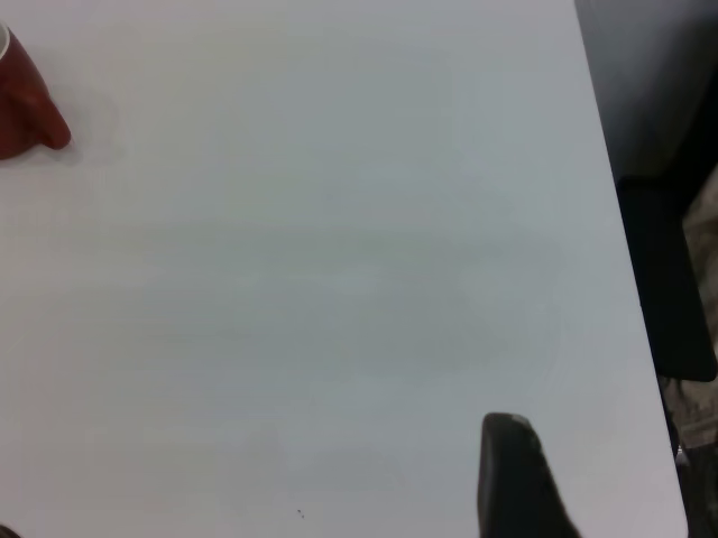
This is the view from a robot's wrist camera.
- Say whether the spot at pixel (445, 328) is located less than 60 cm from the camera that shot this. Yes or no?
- yes
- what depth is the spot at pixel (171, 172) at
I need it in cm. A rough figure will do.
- 53 cm
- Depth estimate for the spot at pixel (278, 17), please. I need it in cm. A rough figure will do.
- 62 cm
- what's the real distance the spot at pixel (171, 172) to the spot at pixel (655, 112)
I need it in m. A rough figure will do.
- 0.74 m
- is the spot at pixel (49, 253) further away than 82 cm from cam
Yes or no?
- no
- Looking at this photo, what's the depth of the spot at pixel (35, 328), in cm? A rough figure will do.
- 47 cm
